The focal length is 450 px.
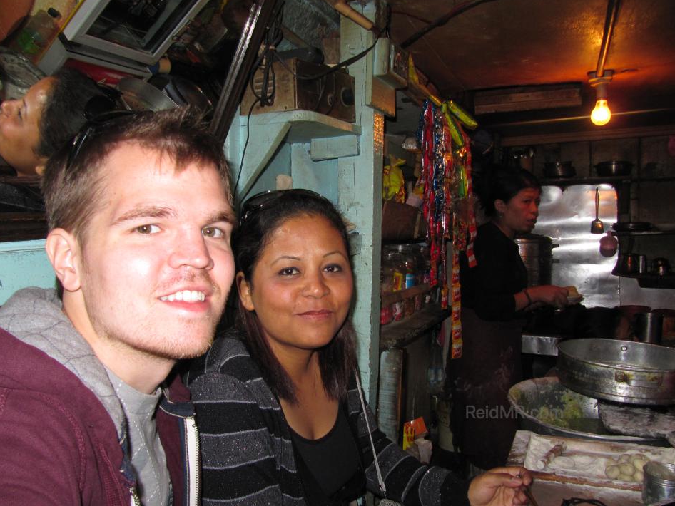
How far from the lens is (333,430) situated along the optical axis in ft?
5.96

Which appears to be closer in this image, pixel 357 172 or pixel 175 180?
pixel 175 180

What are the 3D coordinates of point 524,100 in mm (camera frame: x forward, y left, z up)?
(4536, -1842, 1500)

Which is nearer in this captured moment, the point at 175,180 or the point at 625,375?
the point at 175,180

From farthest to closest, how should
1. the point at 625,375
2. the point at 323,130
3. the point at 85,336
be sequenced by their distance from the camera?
1. the point at 323,130
2. the point at 625,375
3. the point at 85,336

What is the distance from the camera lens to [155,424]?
1.26 metres

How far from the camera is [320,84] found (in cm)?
231

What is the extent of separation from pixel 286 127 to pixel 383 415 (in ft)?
6.47

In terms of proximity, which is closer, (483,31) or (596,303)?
(483,31)

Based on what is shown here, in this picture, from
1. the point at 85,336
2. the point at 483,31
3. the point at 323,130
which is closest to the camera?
the point at 85,336

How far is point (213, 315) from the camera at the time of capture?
1.04 metres

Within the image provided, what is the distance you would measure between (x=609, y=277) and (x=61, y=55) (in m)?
7.51

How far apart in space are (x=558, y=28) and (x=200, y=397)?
3289 millimetres

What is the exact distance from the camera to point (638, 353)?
2.17 m

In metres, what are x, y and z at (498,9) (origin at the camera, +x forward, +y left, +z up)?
(2.85, -0.99, 1.51)

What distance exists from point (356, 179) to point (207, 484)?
181 centimetres

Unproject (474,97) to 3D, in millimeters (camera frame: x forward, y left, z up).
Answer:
(4702, -1403, 1595)

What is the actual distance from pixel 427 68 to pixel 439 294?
2061 mm

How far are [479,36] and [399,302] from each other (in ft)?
6.54

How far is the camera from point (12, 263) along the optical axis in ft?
4.60

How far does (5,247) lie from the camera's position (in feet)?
4.53

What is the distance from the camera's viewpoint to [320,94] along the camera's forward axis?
2318mm

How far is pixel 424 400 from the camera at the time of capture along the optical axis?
13.1 ft
